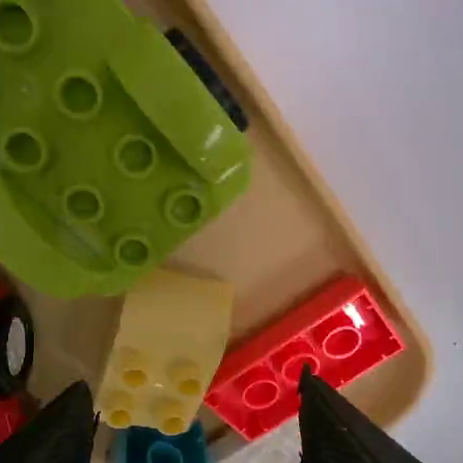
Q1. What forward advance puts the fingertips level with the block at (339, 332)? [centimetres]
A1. 3.7 cm.

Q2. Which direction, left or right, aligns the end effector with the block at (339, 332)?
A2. Right.

